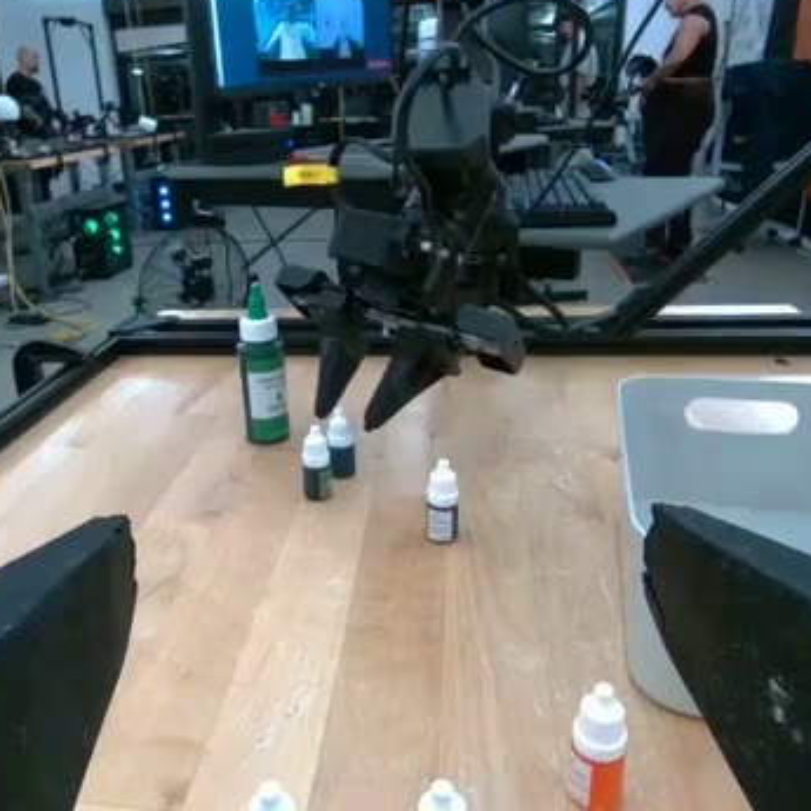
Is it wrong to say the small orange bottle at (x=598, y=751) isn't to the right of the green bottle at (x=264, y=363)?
yes
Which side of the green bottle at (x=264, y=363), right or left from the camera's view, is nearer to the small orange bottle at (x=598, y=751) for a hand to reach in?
right
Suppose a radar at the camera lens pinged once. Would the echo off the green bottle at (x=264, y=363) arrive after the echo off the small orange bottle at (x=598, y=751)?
yes
